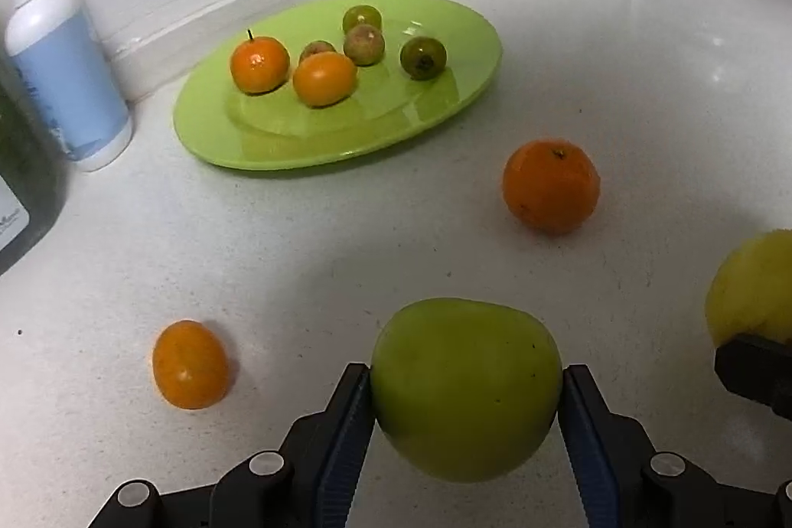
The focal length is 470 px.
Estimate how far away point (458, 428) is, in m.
0.096
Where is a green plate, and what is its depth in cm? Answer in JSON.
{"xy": [441, 96], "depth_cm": 25.5}
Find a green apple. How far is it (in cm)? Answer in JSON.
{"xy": [464, 387], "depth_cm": 9.7}
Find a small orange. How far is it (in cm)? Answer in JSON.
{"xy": [190, 364], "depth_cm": 14.6}
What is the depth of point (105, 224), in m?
0.226
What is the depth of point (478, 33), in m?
0.298
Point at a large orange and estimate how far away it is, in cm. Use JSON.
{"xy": [550, 188], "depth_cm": 18.8}
